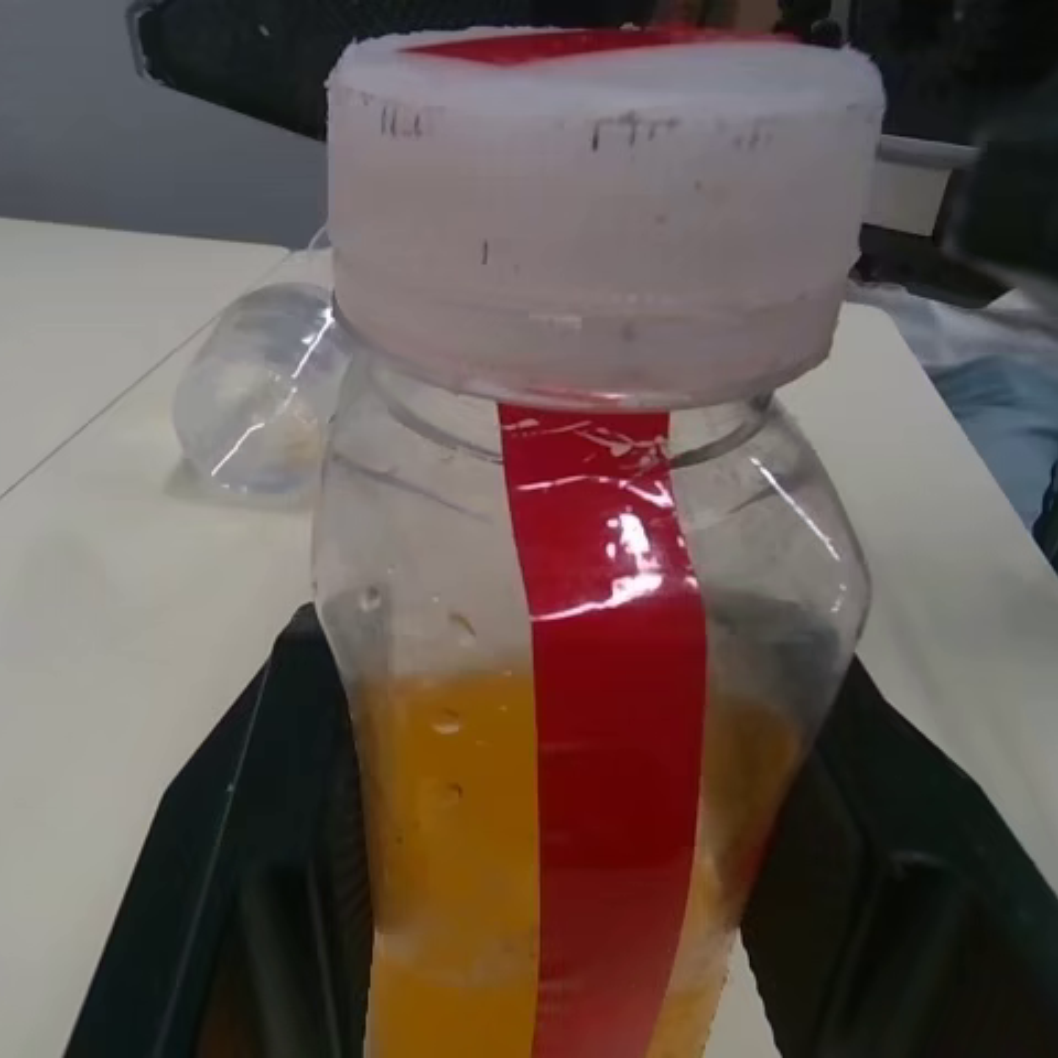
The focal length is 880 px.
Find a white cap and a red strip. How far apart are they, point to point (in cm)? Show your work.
White cap: pixel (613, 214), depth ≈ 5.5 cm
Red strip: pixel (602, 552), depth ≈ 5.8 cm
Offset across the image ≈ 2.1 cm
Depth offset = 5.8 − 5.5 = 0.3 cm
Straight-line distance = √(offset across the image² + depth offset²) = √(2.1² + 0.3²) = 2.1 cm
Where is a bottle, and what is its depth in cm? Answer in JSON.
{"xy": [594, 594], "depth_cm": 5.7}
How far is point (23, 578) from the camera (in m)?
0.282
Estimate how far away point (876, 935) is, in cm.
6.0
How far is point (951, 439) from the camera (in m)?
0.406
